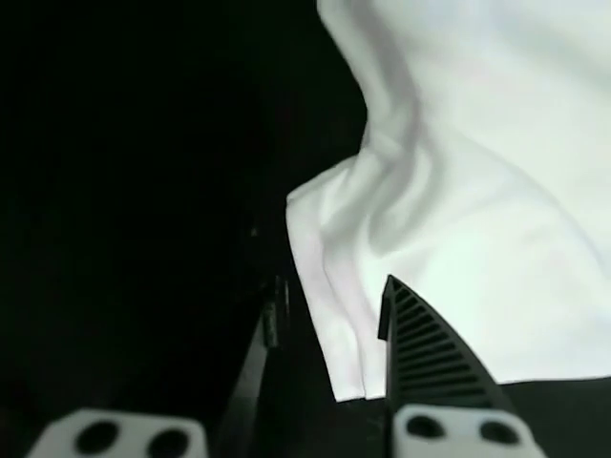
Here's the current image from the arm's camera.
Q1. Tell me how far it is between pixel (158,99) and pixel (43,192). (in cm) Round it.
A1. 6 centimeters

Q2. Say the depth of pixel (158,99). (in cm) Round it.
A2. 15 centimeters

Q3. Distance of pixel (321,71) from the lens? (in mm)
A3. 144 millimeters

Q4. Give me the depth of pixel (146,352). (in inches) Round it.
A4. 8 inches

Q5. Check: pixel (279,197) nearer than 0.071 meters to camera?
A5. no

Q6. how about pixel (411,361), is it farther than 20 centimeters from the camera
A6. no

